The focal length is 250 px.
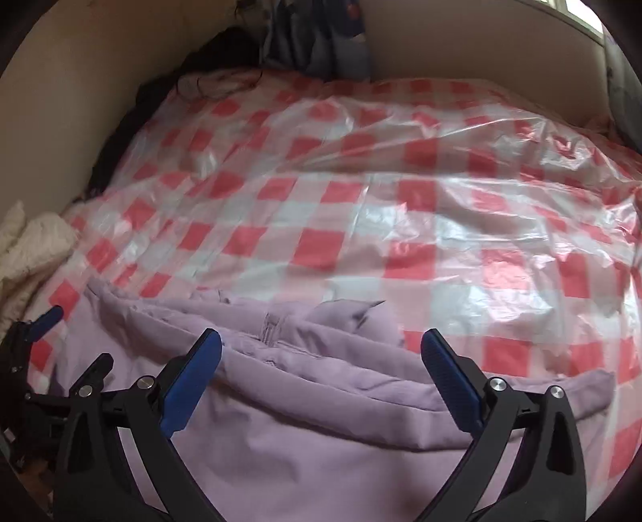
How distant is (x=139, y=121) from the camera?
0.430 m

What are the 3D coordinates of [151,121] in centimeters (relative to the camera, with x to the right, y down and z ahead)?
(-42.9, -36.0, 44.6)

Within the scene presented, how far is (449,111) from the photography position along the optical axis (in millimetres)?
405

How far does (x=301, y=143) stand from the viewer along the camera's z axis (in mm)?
419

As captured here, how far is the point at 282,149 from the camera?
1.378 ft

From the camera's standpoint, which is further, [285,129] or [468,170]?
[285,129]

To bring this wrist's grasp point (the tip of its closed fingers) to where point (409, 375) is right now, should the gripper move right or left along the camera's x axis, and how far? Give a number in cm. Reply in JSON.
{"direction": "right", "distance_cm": 6.1}

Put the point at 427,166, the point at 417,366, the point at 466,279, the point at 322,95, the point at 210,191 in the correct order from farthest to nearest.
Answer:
the point at 322,95 > the point at 210,191 > the point at 427,166 > the point at 466,279 > the point at 417,366

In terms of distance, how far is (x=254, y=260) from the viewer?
0.962 ft

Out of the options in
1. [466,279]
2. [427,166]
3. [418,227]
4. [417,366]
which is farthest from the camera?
[427,166]

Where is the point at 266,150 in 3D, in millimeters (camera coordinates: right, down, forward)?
(-99, -206, 420)

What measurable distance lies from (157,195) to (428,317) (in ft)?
1.655

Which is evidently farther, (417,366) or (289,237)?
(289,237)

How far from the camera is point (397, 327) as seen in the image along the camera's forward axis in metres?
0.189

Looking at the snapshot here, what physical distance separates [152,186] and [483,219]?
58.1cm

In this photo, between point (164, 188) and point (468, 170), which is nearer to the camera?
point (468, 170)

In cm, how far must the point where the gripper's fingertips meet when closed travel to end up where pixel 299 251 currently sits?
17.0

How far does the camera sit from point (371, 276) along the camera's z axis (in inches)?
9.69

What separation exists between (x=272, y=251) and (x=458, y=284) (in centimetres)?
21.3

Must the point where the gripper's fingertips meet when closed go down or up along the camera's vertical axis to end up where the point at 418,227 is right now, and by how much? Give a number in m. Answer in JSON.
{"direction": "up", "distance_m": 0.077}

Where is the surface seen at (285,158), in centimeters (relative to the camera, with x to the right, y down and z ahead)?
(-6.2, -18.6, 41.6)

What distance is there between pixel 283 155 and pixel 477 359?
424 mm

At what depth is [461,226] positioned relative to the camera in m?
0.261

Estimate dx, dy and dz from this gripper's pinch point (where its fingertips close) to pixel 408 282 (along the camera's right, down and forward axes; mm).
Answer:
(86, -17, 102)

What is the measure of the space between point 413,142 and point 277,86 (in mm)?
414

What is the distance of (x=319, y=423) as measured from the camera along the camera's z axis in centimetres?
13.3

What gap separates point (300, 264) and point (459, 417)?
0.228 m
